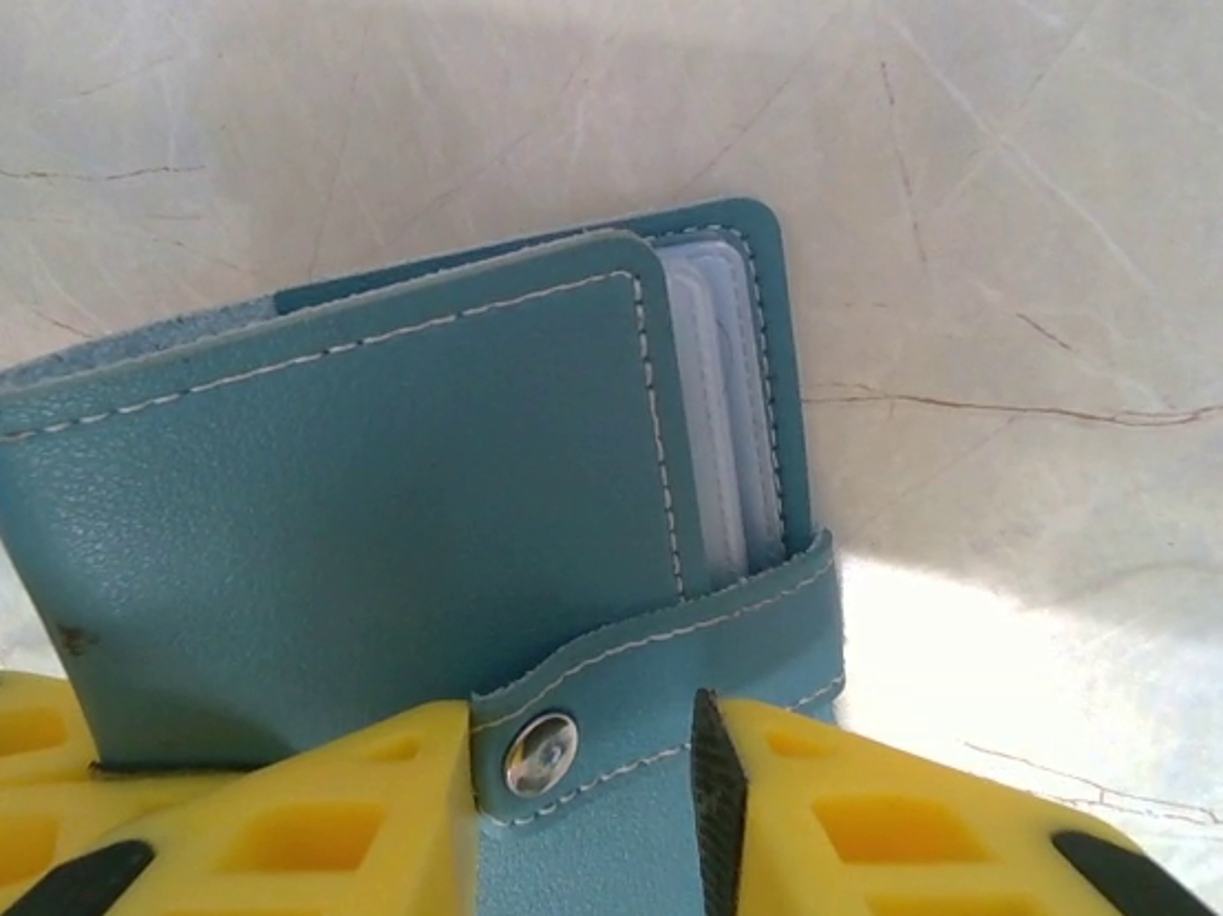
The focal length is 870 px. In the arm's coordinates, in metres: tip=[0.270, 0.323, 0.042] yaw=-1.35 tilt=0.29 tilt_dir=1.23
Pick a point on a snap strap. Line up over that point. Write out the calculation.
Snap strap: pixel (617, 733)
Spot straight below the gripper: (602, 732)
Error right in the image ≈ 0.002 m
Error up in the image ≈ -0.002 m
Image right, in the arm's axes = (cos(yaw), sin(yaw)) = (cos(-1.35), sin(-1.35)) = (0.219, -0.976)
Image up, in the arm's axes = (-sin(yaw), cos(yaw)) = (0.976, 0.219)
Move = error right × image right + error up × image up = 0.002 × (0.219, -0.976) + (-0.002) × (0.976, 0.219) = (-0.002, -0.002) m
New position = tip + move = (0.270, 0.323) + (-0.002, -0.002) = (0.268, 0.321) m
Distance to move = √((-0.002)² + (-0.002)²) = 0.003 m
Lined up before moving (within 0.02 m)? 0.003 < 0.02, so yes
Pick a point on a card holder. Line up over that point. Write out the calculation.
Card holder: pixel (376, 506)
Spot straight below the gripper: (602, 732)
Error right in the image ≈ -0.021 m
Error up in the image ≈ 0.027 m
Image right, in the arm's axes = (cos(yaw), sin(yaw)) = (cos(-1.35), sin(-1.35)) = (0.219, -0.976)
Image up, in the arm's axes = (-sin(yaw), cos(yaw)) = (0.976, 0.219)
Move = error right × image right + error up × image up = -0.021 × (0.219, -0.976) + 0.027 × (0.976, 0.219) = (0.022, 0.026) m
New position = tip + move = (0.270, 0.323) + (0.022, 0.026) = (0.292, 0.349) m
Distance to move = √(0.022² + 0.026²) = 0.034 m
Lined up before moving (within 0.02 m)? 0.034 ≥ 0.02, so no
